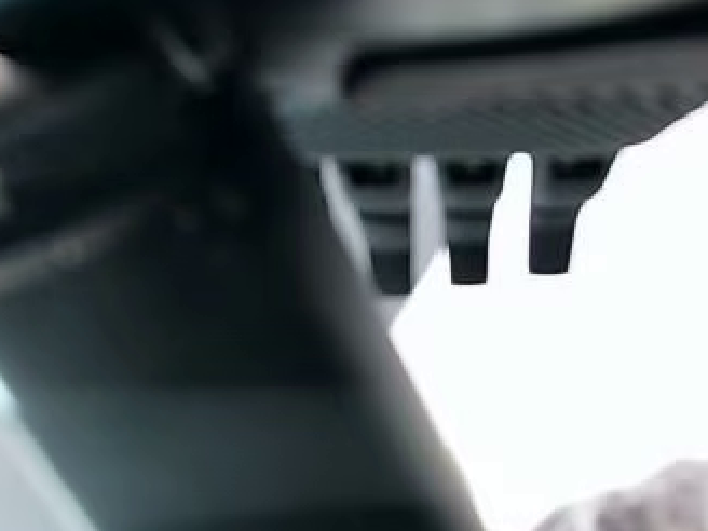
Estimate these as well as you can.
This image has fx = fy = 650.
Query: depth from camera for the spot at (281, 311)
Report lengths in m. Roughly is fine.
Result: 0.06 m.
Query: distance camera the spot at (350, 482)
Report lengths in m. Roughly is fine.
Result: 0.07 m.
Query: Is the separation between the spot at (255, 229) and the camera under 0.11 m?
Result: Yes.
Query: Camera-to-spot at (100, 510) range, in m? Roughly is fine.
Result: 0.07 m.
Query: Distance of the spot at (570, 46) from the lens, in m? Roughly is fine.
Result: 0.06 m.
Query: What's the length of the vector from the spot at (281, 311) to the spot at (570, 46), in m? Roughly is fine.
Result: 0.04 m.
